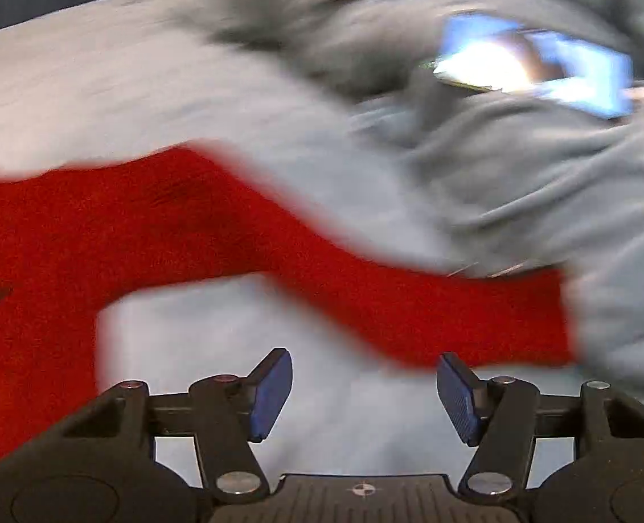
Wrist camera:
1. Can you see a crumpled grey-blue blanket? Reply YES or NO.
YES
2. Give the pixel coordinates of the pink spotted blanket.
I can't see the pink spotted blanket here.
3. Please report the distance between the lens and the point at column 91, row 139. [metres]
about 0.435 metres
